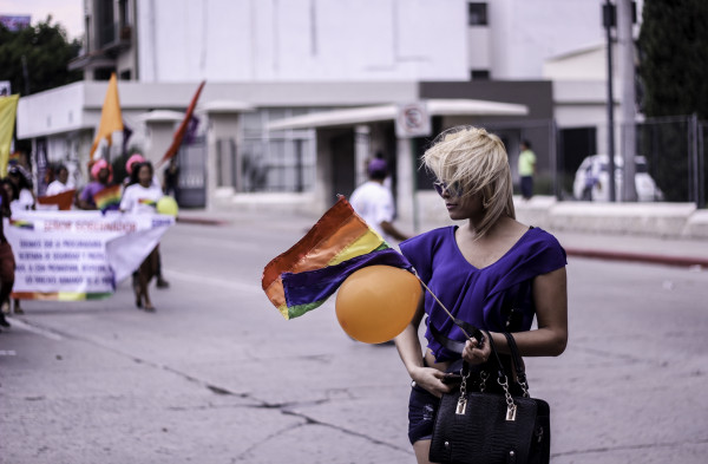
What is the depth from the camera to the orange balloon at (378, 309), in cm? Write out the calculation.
Edges: (335, 303), (420, 303)
Actual size across the line of sight ≈ 22.3 cm
Size in pixels = 420 - 335 = 85 px
Focal length ≈ 1100 px
Distance from the camera = focal length × actual size / size in pixels = 1100 × 22.3 / 85 = 288.6 cm
